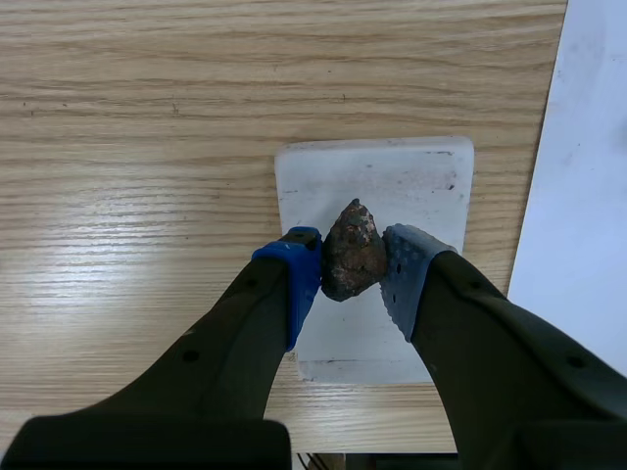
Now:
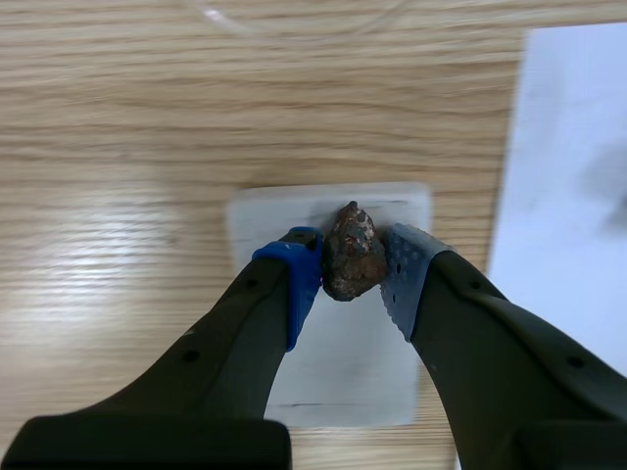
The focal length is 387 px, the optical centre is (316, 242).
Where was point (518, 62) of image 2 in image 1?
[562, 15]
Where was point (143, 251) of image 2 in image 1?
[187, 208]
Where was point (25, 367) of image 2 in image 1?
[66, 328]
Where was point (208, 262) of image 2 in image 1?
[250, 219]
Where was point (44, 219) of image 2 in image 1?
[92, 176]
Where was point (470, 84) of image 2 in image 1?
[514, 38]
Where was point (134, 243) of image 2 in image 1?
[179, 200]
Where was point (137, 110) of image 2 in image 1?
[190, 64]
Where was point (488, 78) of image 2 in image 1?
[532, 31]
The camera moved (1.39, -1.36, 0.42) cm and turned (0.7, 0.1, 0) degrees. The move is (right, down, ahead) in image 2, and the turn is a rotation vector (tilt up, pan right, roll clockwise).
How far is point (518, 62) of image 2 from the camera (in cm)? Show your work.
Match in image 1: (562, 15)
Lens distortion: small
With the camera's turn undone = (562, 15) rotated by (-0.7, -0.1, 0) degrees = (559, 22)
Parallax in x = 559 - 518 = 41 px
Pixels from centre = 559 - 316 = 243 px
Depth = (focal length * move right - pixels from centre * move ahead) / parallax = (387 * 1.39 - 243 * 0.42) / 41 = (537.93 - 102.06) / 41 = 435.87 / 41 = 10.6 cm
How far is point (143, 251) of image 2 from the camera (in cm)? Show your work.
Match in image 1: (187, 208)
Lens distortion: small
With the camera's turn undone = (187, 208) rotated by (-0.7, -0.1, 0) degrees = (186, 213)
Parallax in x = 186 - 143 = 43 px
Pixels from centre = 186 - 316 = -130 px
Depth = (focal length * move right - pixels from centre * move ahead) / parallax = (387 * 1.39 - (-130) * 0.42) / 43 = (537.93 - (-54.6)) / 43 = 592.53 / 43 = 13.8 cm
